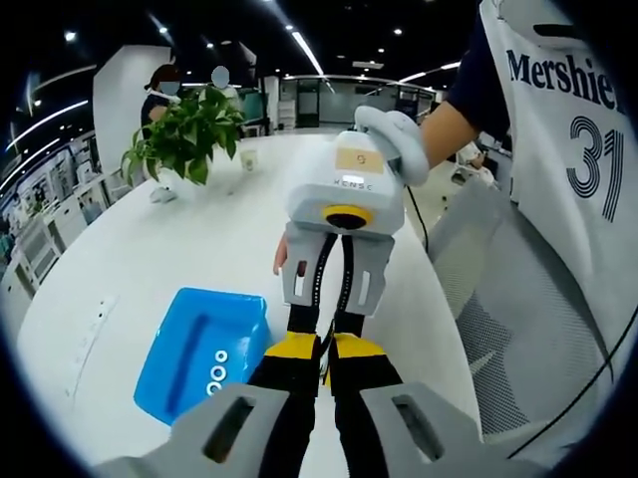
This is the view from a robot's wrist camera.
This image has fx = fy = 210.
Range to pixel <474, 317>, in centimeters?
24.5 centimeters.
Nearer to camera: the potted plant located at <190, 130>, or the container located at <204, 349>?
That's the container.
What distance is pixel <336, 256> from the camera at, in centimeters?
The camera is 35.8 centimeters from pixel <336, 256>.
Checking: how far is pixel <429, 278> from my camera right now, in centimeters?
31.1 centimeters.
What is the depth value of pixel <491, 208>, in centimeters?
About 25.3 centimeters.
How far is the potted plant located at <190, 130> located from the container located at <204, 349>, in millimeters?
Approximately 456 millimeters.
